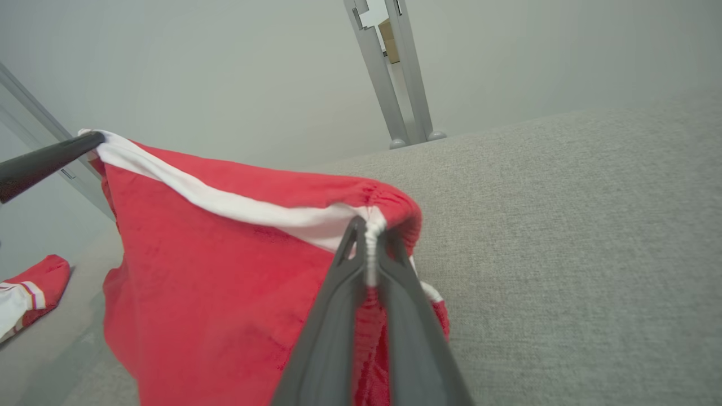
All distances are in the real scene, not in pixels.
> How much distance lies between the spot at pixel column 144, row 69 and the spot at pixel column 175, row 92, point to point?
Somewhere around 84 mm.
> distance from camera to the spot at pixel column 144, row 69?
That's 643 mm.
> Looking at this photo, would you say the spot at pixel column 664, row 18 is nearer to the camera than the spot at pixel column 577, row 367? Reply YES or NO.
NO
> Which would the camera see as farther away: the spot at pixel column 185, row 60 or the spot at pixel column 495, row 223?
It's the spot at pixel column 185, row 60.
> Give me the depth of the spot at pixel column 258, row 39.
552 mm.
